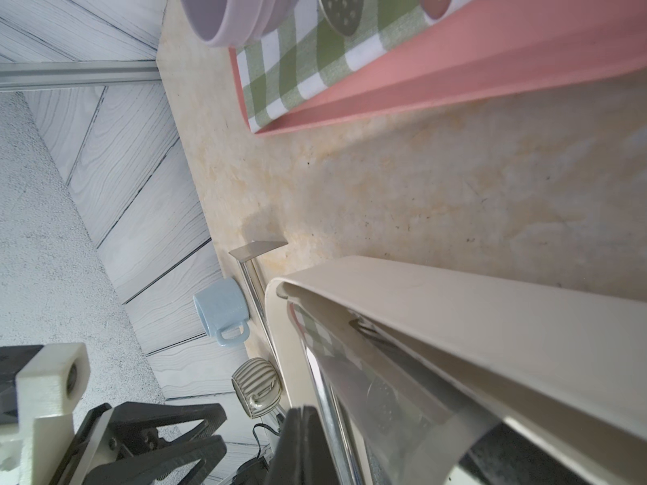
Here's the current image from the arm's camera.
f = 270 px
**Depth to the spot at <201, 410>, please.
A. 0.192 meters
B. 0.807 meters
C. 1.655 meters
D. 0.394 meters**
A

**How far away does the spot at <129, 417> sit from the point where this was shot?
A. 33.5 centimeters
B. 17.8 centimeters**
B

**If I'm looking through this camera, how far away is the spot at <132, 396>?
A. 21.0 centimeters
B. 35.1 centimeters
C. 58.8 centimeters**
C

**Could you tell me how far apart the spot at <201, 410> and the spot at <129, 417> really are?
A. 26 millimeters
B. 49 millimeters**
B

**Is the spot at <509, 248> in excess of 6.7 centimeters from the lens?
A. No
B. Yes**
B

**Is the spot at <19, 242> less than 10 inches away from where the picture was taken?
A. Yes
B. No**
B

